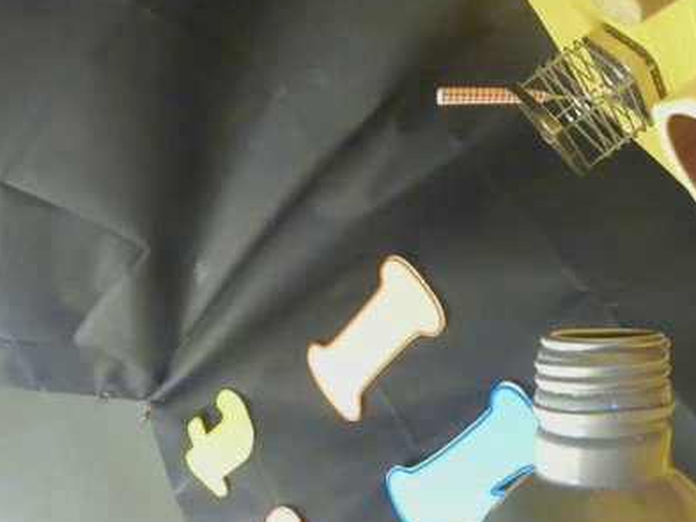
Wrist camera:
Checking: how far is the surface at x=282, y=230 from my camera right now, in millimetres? roughly 1037 mm
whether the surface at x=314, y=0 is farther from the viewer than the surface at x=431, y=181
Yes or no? no
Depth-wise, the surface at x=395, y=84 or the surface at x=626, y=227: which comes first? the surface at x=626, y=227
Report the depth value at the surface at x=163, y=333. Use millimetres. roughly 1230 mm
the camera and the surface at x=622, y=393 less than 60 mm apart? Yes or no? no
